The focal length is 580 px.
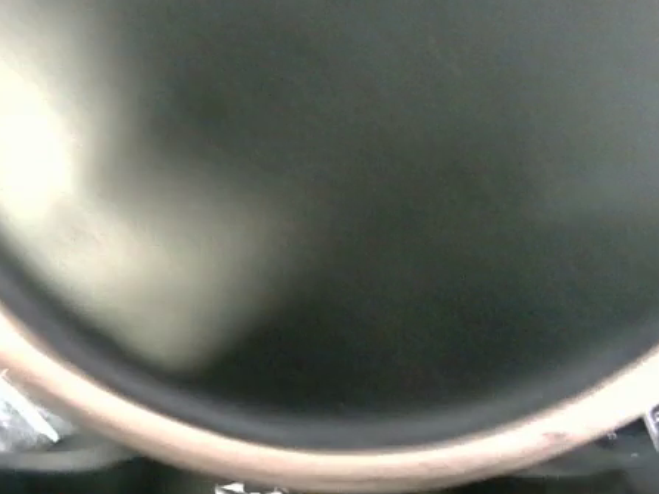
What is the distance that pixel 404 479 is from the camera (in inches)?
2.33

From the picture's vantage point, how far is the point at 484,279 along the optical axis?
57 mm

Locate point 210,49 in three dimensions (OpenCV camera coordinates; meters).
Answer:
(-0.011, -0.017, 0.051)

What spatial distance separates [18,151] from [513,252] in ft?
0.159

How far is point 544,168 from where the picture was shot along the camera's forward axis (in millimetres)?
55

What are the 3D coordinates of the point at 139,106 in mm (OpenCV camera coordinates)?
(-17, -13, 52)

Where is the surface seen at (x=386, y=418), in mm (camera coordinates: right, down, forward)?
(6, 18, 59)

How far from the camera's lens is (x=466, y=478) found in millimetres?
61

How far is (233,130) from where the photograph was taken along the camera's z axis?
53mm

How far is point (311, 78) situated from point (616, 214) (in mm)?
32

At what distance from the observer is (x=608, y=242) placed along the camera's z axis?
5.7 centimetres

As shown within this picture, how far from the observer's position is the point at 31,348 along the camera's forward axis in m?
0.055

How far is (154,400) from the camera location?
0.057m

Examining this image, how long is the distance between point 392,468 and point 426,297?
0.018 metres

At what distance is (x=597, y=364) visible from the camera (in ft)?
0.201

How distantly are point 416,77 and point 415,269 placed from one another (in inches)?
0.70
